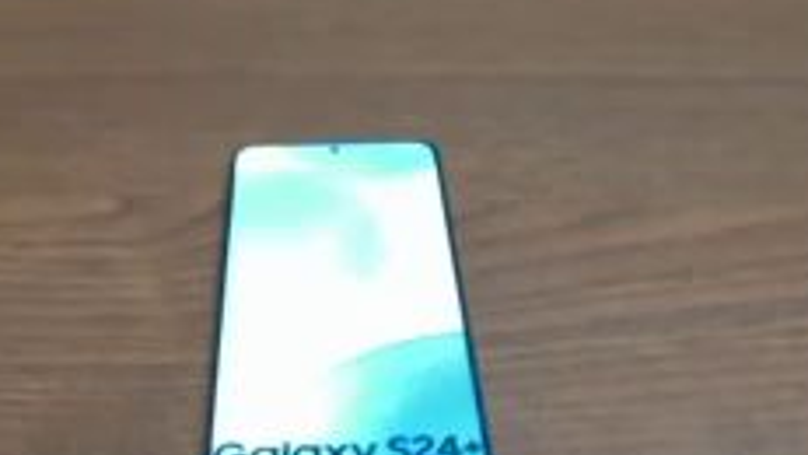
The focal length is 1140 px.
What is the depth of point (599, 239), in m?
0.382
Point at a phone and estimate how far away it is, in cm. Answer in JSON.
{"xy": [344, 400], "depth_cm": 30.9}
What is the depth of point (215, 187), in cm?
40.6
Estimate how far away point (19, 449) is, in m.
0.304
